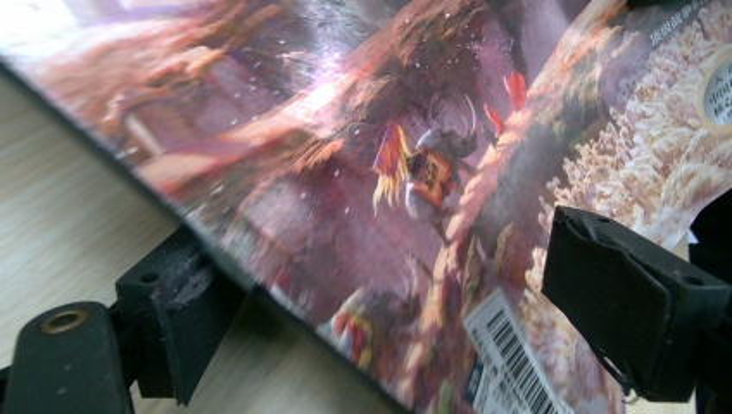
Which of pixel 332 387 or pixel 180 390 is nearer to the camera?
pixel 180 390

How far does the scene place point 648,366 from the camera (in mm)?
61

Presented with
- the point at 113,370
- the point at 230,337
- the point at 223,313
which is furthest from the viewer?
the point at 230,337

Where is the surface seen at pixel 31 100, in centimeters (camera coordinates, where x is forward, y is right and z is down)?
(10.7, -9.6, -3.1)

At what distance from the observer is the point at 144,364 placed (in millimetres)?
62

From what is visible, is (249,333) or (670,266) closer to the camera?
(670,266)

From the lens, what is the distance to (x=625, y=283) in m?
0.066

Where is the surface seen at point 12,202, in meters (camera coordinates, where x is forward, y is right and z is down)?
(0.093, -0.088, -0.001)

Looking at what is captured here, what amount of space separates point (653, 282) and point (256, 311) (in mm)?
87

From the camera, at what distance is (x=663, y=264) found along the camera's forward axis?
0.062 metres

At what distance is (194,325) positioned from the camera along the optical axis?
6.6cm

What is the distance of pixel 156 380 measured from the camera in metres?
0.062

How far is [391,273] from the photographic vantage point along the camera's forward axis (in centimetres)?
7.9

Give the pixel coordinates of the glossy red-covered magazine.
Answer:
[361, 173]

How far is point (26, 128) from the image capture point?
0.103 metres

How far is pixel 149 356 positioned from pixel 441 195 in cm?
6.7
